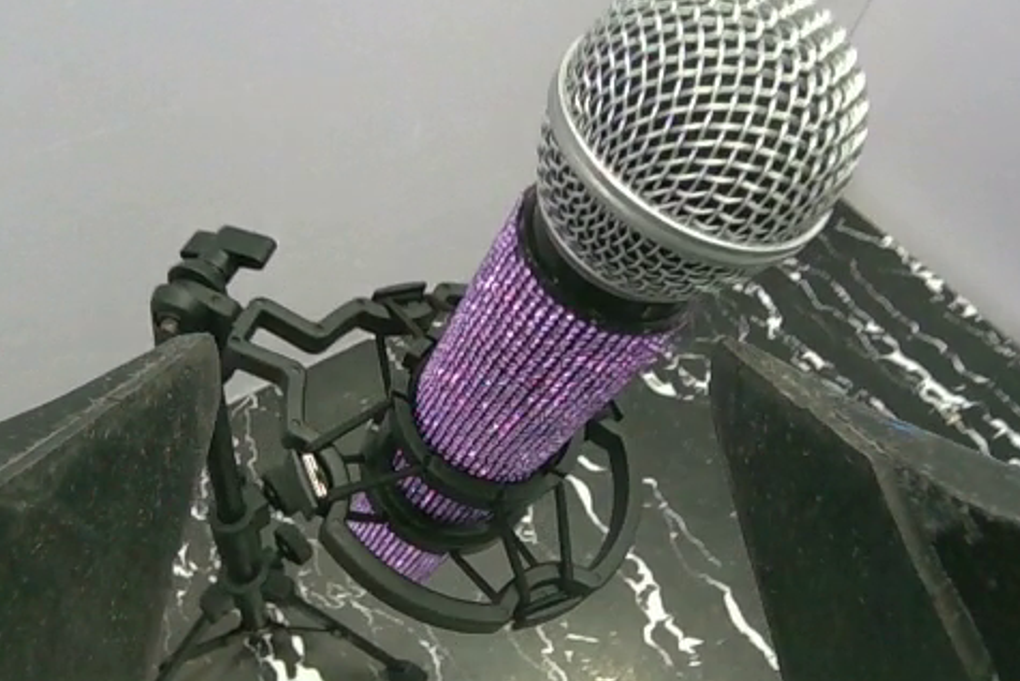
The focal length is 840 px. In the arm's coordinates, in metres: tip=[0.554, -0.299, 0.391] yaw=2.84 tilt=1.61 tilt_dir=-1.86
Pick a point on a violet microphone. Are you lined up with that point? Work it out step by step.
Violet microphone: at (707, 110)
Going straight down, the gripper lands at: (418, 563)
Gap right in the image ≈ 0.029 m
Gap up in the image ≈ 0.009 m
Image right, in the arm's axes = (cos(yaw), sin(yaw)) = (cos(2.84), sin(2.84)) = (-0.955, 0.297)
Image up, in the arm's axes = (-sin(yaw), cos(yaw)) = (-0.297, -0.955)
Move = gap right · image right + gap up · image up = 0.029 · (-0.955, 0.297) + 0.009 · (-0.297, -0.955) = (-0.030, 0.000) m
New position = tip + move = (0.554, -0.299) + (-0.030, 0.000) = (0.524, -0.299) m
Length of the move = √((-0.030)² + 0.000²) = 0.030 m
Lined up (within 0.02 m)? 0.030 ≥ 0.02, so no
